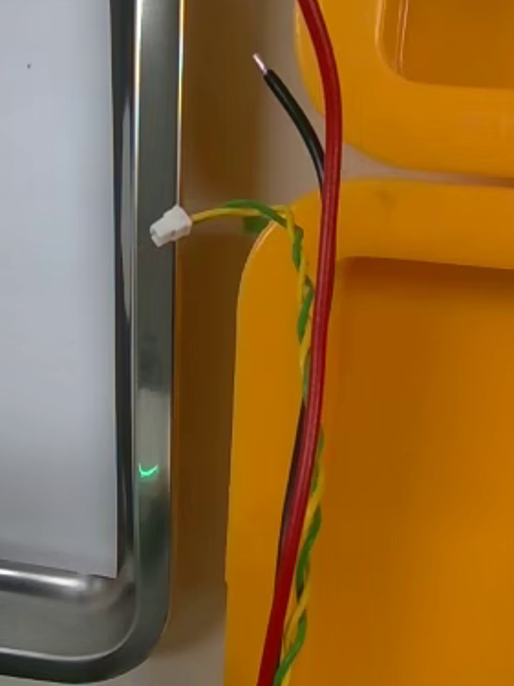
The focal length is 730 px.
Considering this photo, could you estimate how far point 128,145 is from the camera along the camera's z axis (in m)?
0.211

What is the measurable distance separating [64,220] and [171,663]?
0.526ft

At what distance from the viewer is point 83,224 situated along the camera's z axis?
0.729 ft

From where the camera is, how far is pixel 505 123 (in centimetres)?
13.3

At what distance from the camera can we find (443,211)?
0.141 meters

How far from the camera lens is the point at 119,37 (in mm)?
208

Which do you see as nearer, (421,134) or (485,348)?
(421,134)

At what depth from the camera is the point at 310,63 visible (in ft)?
0.451

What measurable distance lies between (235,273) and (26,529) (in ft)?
0.386

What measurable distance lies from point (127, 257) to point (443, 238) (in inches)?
4.28

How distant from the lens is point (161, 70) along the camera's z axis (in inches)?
7.46

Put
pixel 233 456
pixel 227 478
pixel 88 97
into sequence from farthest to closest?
pixel 227 478, pixel 88 97, pixel 233 456

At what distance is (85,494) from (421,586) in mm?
117

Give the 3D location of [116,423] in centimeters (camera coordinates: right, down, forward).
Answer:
(-4.6, 2.6, 23.4)

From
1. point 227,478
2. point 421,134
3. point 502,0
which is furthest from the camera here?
point 227,478

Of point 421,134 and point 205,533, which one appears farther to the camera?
point 205,533

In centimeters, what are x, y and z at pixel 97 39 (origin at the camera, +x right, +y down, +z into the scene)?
(-4.4, -8.3, 21.0)

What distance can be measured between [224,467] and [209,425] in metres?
0.015

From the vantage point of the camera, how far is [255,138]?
0.213 m

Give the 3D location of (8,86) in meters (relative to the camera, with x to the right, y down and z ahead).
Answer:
(-0.071, -0.072, 0.217)

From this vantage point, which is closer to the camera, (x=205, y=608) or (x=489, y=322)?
(x=489, y=322)

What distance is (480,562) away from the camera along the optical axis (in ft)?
0.737

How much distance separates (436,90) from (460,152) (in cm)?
1.2
